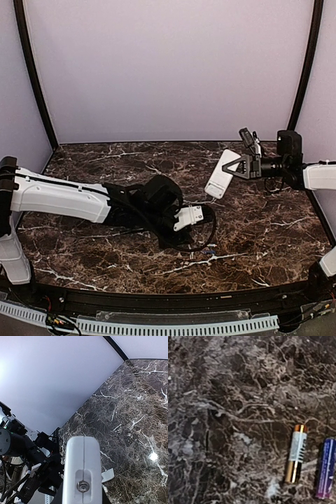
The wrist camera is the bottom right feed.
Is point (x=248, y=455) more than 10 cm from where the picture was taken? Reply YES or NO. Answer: YES.
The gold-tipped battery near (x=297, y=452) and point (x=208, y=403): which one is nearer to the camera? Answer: The gold-tipped battery near (x=297, y=452).
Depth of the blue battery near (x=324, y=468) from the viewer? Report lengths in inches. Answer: Roughly 6.8 in.
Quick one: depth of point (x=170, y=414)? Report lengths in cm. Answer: Roughly 23.7 cm.
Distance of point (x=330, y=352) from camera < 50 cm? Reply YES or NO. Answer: YES.
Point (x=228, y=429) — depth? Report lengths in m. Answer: Roughly 0.214 m.
